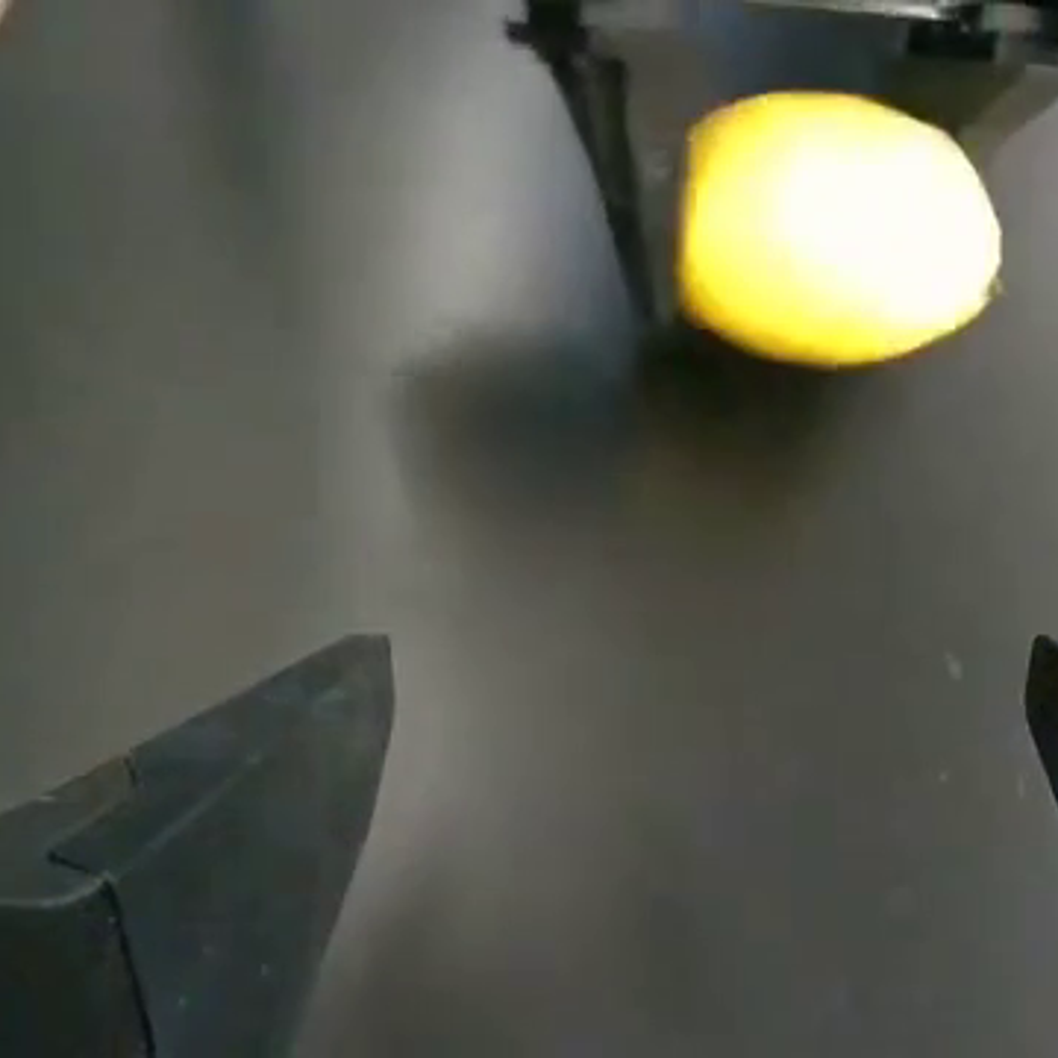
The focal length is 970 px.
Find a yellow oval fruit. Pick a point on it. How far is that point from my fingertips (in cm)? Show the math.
Where the fingertips would meet: at (750, 694), depth ≈ 10.9 cm
Yellow oval fruit: at (841, 233), depth ≈ 21.0 cm
Forward = object depth - fingertip depth = 21.0 - 10.9 = 10.1 cm
Right of the fingertips ≈ 3.0 cm
Down from the fingertips ≈ -8.3 cm
Distance = √(forward² + right² + down²) = √(10.1² + 3.0² + (-8.3)²) = 13.4 cm
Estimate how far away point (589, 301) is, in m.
0.28
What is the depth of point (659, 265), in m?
0.23
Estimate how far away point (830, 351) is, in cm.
22.3
